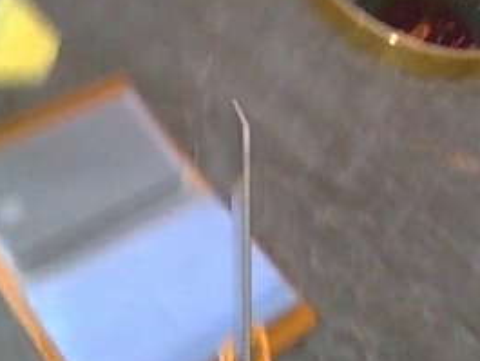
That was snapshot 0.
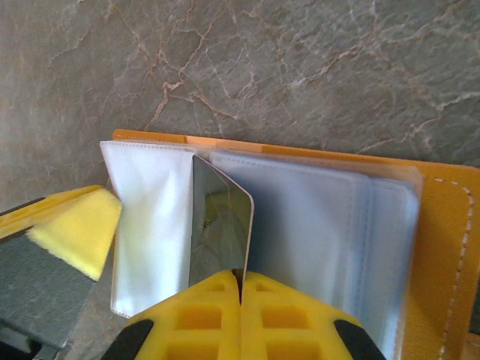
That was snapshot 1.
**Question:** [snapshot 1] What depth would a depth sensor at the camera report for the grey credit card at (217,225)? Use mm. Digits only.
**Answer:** 104

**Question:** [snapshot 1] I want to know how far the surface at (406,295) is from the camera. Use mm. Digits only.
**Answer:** 75

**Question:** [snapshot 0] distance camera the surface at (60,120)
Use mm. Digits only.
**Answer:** 339

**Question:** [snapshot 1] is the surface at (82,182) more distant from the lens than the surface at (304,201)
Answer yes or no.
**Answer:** yes

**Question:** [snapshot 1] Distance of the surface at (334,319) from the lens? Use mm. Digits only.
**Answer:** 63

